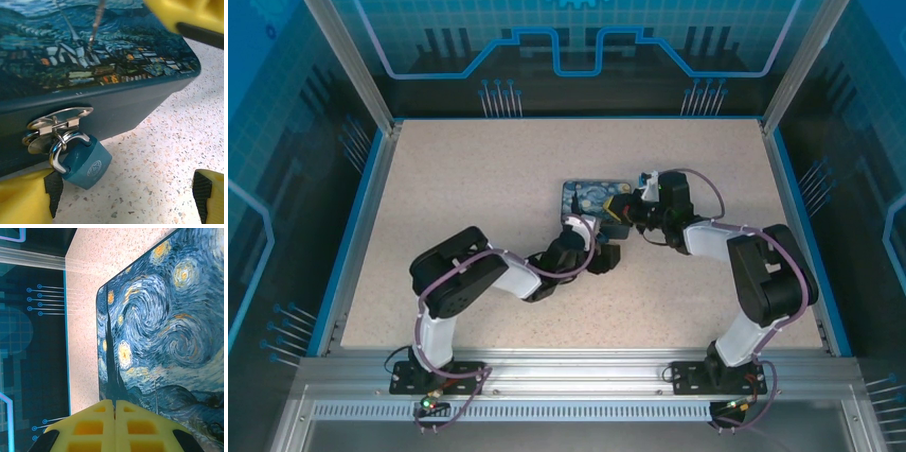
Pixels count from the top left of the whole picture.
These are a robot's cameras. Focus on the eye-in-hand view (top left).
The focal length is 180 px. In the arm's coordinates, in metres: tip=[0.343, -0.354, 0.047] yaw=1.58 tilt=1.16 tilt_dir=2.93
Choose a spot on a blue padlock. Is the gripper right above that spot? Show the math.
Blue padlock: pixel (82, 163)
Going straight down, the gripper lands at: (102, 191)
Error right in the image ≈ -0.022 m
Error up in the image ≈ 0.005 m
Image right, in the arm's axes = (cos(yaw), sin(yaw)) = (cos(1.58), sin(1.58)) = (-0.009, 1.000)
Image up, in the arm's axes = (-sin(yaw), cos(yaw)) = (-1.000, -0.009)
Move = error right * image right + error up * image up = -0.022 * (-0.009, 1.000) + 0.005 * (-1.000, -0.009) = (-0.005, -0.022) m
New position = tip + move = (0.343, -0.354) + (-0.005, -0.022) = (0.338, -0.376) m
Distance to move = sqrt((-0.005)^2 + (-0.022)^2) = 0.023 m
Lined up (within 0.02 m)? 0.023 >= 0.02, so no
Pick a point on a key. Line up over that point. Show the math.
Key: pixel (96, 21)
Going straight down, the gripper lands at: (102, 191)
Error right in the image ≈ -0.037 m
Error up in the image ≈ 0.053 m
Image right, in the arm's axes = (cos(yaw), sin(yaw)) = (cos(1.58), sin(1.58)) = (-0.009, 1.000)
Image up, in the arm's axes = (-sin(yaw), cos(yaw)) = (-1.000, -0.009)
Move = error right * image right + error up * image up = -0.037 * (-0.009, 1.000) + 0.053 * (-1.000, -0.009) = (-0.053, -0.037) m
New position = tip + move = (0.343, -0.354) + (-0.053, -0.037) = (0.290, -0.391) m
Distance to move = sqrt((-0.053)^2 + (-0.037)^2) = 0.065 m
Lined up to begin with (within 0.02 m)? 0.065 >= 0.02, so no
